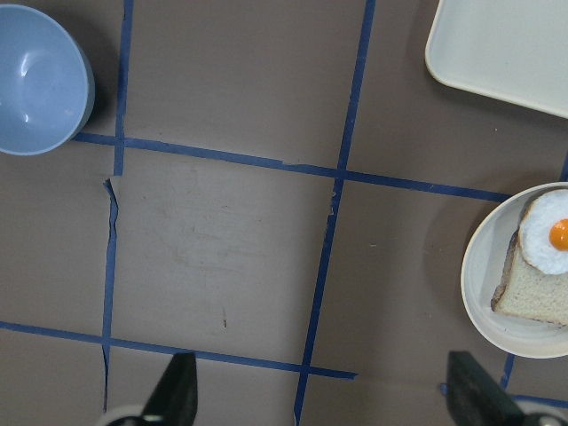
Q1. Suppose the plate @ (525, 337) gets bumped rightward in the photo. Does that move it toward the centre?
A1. no

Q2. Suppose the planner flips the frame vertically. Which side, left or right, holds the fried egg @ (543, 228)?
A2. right

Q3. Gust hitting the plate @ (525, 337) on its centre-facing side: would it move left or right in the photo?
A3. right

